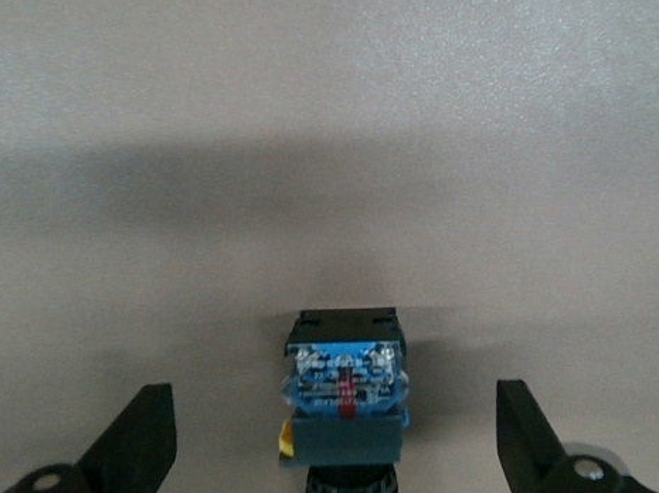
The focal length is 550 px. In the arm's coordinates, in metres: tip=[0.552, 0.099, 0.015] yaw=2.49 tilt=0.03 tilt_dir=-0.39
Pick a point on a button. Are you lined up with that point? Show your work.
Button: at (343, 394)
Where the gripper would land: (335, 391)
Error right in the image ≈ 0.004 m
Error up in the image ≈ 0.005 m
Image right, in the arm's axes = (cos(yaw), sin(yaw)) = (cos(2.49), sin(2.49)) = (-0.795, 0.606)
Image up, in the arm's axes = (-sin(yaw), cos(yaw)) = (-0.606, -0.795)
Move = error right * image right + error up * image up = 0.004 * (-0.795, 0.606) + 0.005 * (-0.606, -0.795) = (-0.006, -0.002) m
Target = tip + move = (0.552, 0.099) + (-0.006, -0.002) = (0.546, 0.097) m
Distance to move = sqrt((-0.006)^2 + (-0.002)^2) = 0.006 m
Lined up (within 0.02 m)? 0.006 < 0.02, so yes
